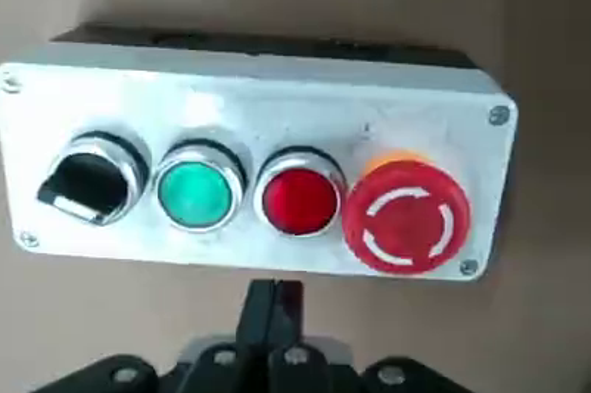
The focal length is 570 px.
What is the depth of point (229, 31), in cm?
24.1
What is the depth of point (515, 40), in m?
0.241
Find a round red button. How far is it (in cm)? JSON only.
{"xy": [406, 214], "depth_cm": 17.1}
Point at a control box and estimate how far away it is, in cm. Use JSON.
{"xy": [338, 158], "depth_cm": 18.8}
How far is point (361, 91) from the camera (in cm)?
18.3
